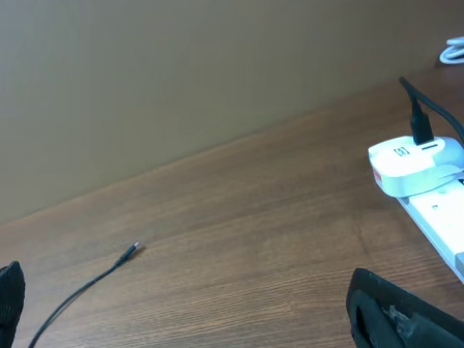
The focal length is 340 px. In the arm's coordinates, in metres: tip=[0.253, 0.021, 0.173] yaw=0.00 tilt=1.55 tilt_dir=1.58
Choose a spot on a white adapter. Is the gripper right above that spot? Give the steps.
White adapter: pixel (413, 167)
Spot straight below the gripper: below the image
Error right in the image: about 0.155 m
Error up in the image: about 0.186 m
Image right, in the arm's axes = (cos(yaw), sin(yaw)) = (cos(0.00), sin(0.00)) = (1.000, 0.000)
Image up, in the arm's axes = (-sin(yaw), cos(yaw)) = (0.000, 1.000)
Move = error right * image right + error up * image up = 0.155 * (1.000, 0.000) + 0.186 * (0.000, 1.000) = (0.155, 0.186) m
Target = tip + move = (0.253, 0.021) + (0.155, 0.186) = (0.408, 0.207) m
Distance to move = sqrt(0.155^2 + 0.186^2) = 0.242 m
Lined up (within 0.02 m)? 0.242 >= 0.02, so no
